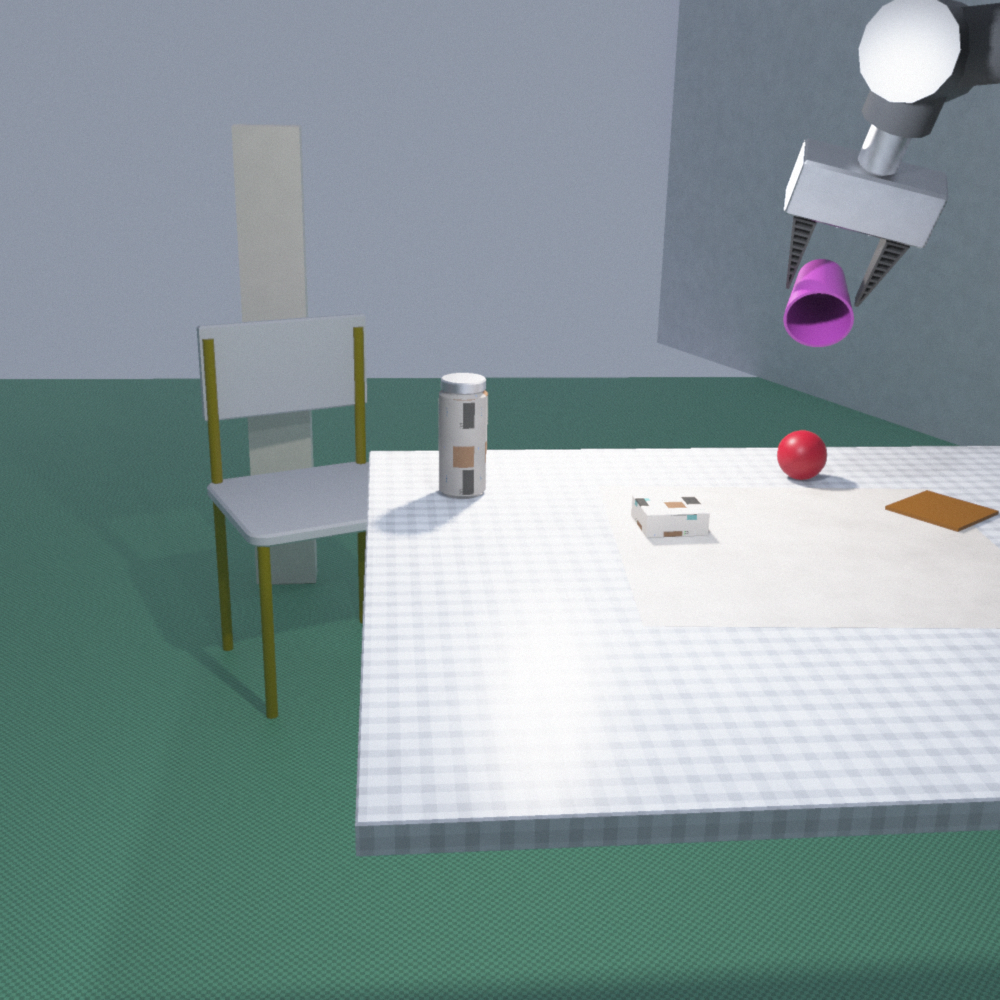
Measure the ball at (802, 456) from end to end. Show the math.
Physical size ≈ 6.6 cm
Edge pixels: (802, 430), (802, 479)
Apparent size = 479 − 430 = 49 px
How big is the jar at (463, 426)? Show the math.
Physical size ≈ 15.8 cm
Edge pixels: (463, 373), (463, 498)
Apparent size = 498 − 373 = 125 px
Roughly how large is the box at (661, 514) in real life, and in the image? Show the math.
Physical size ≈ 9.5 cm
Edge pixels: (631, 516), (709, 513)
Apparent size = √((709 − 631)² + (516 − 513)²) = 78 px
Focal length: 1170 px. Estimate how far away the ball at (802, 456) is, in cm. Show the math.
Depth = focal length × physical size / apparent size = 1170 × 6.6 / 49 = 157.6 cm
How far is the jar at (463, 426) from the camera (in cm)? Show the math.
Depth = focal length × physical size / apparent size = 1170 × 15.8 / 125 = 147.9 cm
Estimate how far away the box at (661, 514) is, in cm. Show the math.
Depth = focal length × physical size / apparent size = 1170 × 9.5 / 78 = 142.5 cm
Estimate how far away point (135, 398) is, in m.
5.377
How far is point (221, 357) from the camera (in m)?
2.803
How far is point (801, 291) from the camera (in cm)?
126.6
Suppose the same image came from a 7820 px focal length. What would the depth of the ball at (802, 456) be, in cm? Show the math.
Depth = focal length × physical size / apparent size = 7820 × 6.6 / 49 = 1053.3 cm
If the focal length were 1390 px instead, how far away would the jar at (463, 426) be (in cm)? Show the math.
Depth = focal length × physical size / apparent size = 1390 × 15.8 / 125 = 175.7 cm
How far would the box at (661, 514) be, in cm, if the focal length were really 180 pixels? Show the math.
Depth = focal length × physical size / apparent size = 180 × 9.5 / 78 = 21.9 cm
